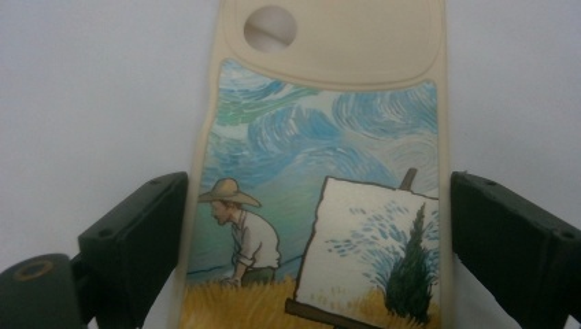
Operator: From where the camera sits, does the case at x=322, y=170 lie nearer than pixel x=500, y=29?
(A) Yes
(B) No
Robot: A
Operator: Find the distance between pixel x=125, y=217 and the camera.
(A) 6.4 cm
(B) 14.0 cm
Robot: A
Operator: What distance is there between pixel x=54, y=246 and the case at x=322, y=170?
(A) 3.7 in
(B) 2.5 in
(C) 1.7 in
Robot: A
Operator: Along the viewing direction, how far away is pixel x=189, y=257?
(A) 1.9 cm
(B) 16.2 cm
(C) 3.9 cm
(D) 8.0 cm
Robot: D
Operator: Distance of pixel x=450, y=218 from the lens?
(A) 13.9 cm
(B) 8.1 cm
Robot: B
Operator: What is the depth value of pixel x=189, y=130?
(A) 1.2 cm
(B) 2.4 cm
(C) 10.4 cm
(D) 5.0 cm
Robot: C
